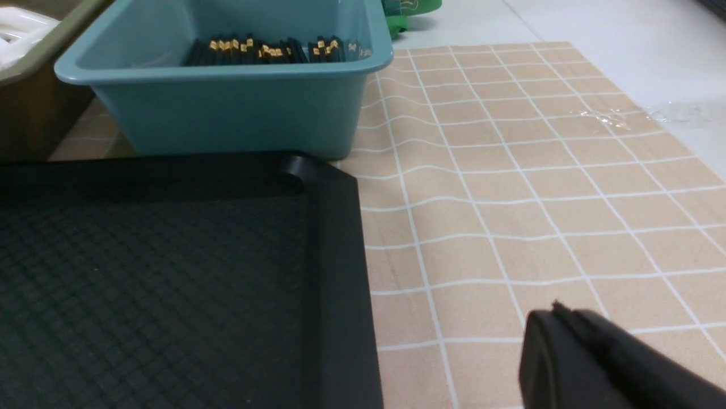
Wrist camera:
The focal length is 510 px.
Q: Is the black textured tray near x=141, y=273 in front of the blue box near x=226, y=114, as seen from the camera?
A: Yes
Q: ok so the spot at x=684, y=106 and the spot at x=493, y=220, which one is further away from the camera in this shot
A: The spot at x=684, y=106
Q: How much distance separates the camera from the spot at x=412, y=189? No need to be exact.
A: 15 inches
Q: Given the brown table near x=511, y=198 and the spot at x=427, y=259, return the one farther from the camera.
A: The brown table near x=511, y=198
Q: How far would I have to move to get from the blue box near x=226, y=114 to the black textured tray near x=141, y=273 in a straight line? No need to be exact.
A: 5 inches
